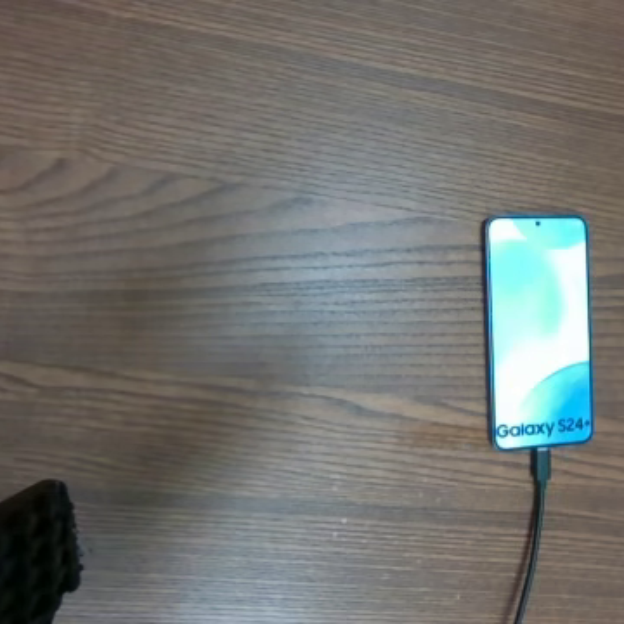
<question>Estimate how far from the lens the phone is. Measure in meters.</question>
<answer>0.382 metres</answer>
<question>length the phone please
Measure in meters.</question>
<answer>0.156 metres</answer>
